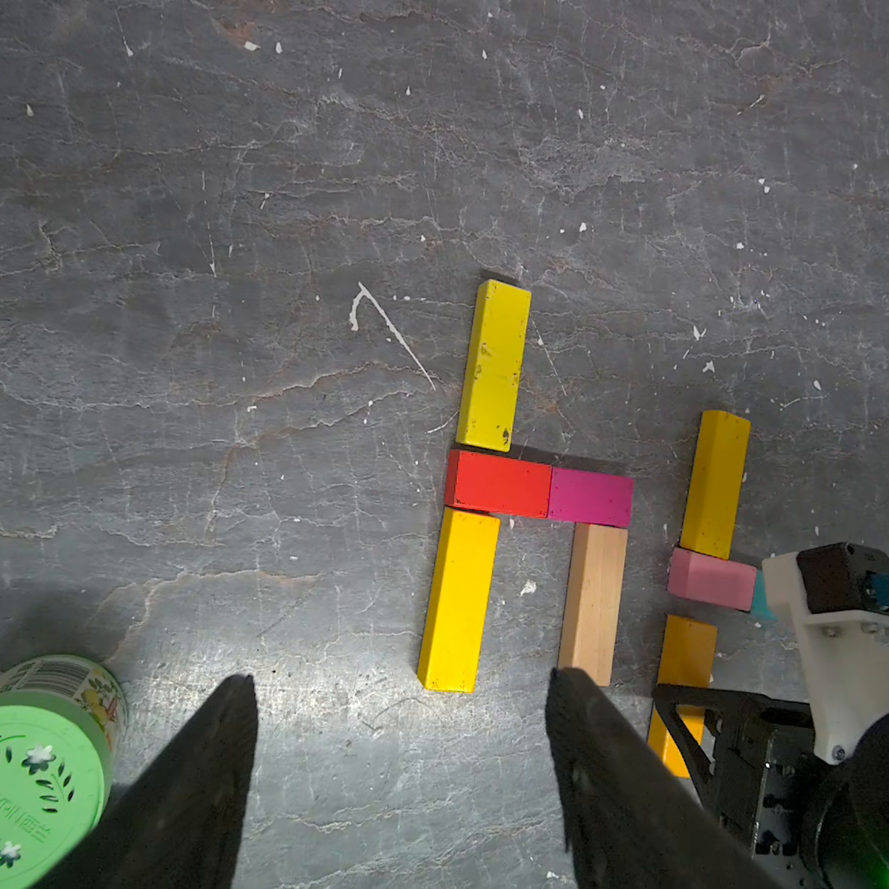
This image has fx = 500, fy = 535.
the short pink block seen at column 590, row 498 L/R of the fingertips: right
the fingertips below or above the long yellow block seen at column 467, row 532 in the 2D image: below
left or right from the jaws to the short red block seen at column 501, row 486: right
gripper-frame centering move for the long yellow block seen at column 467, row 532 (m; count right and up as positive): [0.035, -0.084]
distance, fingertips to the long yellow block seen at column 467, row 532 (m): 0.182
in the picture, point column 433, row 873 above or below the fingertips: below
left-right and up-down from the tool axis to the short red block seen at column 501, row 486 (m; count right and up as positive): [0.055, -0.065]
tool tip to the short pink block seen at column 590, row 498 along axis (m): 0.185
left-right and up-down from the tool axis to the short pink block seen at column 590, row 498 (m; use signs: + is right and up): [0.112, -0.082]
